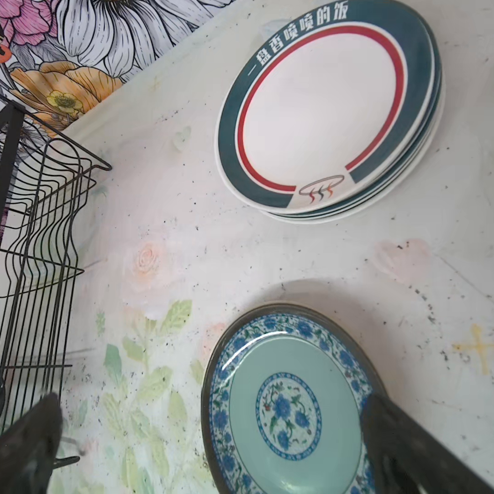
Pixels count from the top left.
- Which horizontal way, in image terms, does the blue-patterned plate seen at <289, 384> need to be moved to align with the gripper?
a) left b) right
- a
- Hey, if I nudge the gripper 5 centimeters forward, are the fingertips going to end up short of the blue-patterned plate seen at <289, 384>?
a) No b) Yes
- b
